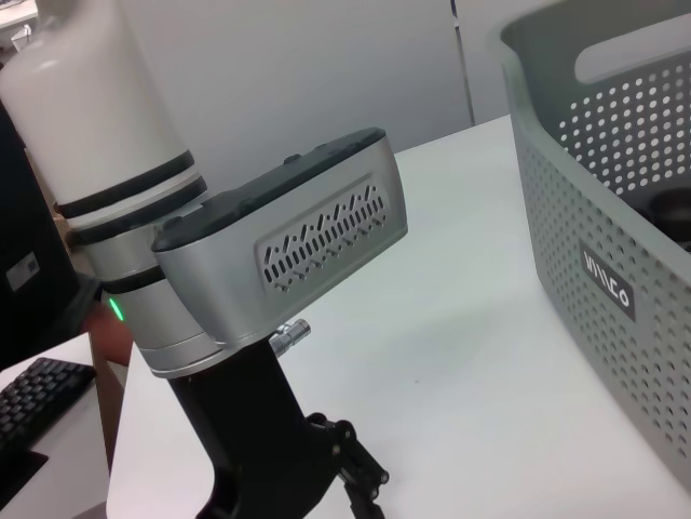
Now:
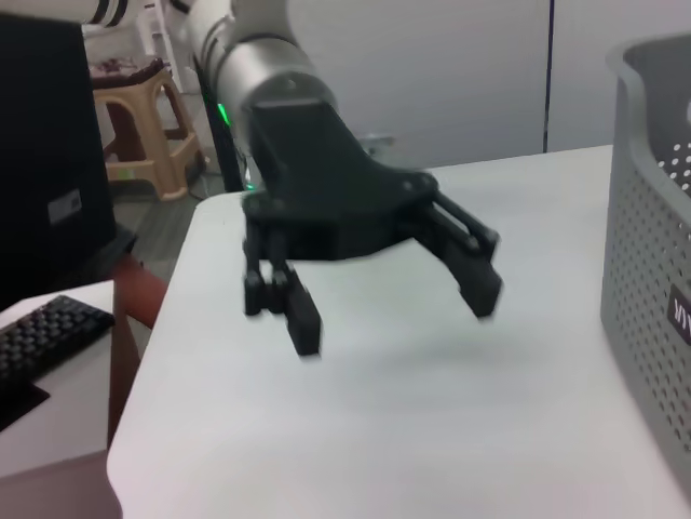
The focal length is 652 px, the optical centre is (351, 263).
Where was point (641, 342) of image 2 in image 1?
[569, 294]
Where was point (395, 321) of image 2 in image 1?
[353, 319]
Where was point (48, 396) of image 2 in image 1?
[46, 458]
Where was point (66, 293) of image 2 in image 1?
[44, 355]
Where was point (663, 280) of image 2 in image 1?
[572, 235]
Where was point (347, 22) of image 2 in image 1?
[257, 39]
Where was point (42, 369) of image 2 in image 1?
[35, 434]
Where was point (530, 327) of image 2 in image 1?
[477, 298]
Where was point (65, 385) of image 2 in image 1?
[60, 444]
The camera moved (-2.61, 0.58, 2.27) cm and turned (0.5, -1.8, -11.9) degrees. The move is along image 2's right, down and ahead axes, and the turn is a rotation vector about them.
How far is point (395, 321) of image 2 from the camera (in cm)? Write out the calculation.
Same point in image 1: (353, 319)
Lens distortion: small
With the camera's turn undone = (353, 319) rotated by (-0.5, 1.8, 11.9) degrees = (361, 326)
Parallax in x = 361 - 395 = -34 px
Pixels from centre = 361 - 351 = 10 px
Depth = (focal length * move right - pixels from centre * move ahead) / parallax = (652 * (-2.61) - 10 * 2.27) / (-34) = (-1701.72 - 22.7) / (-34) = -1724.42 / (-34) = 50.7 cm
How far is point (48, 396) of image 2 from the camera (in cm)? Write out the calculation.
Same point in image 1: (46, 458)
Lens distortion: small
With the camera's turn undone = (46, 458) rotated by (-0.5, 1.8, 11.9) degrees = (36, 397)
Parallax in x = 36 - 48 = -12 px
Pixels from centre = 36 - 351 = -315 px
Depth = (focal length * move right - pixels from centre * move ahead) / parallax = (652 * (-2.61) - (-315) * 2.27) / (-12) = (-1701.72 - (-715.05)) / (-12) = -986.67 / (-12) = 82.2 cm
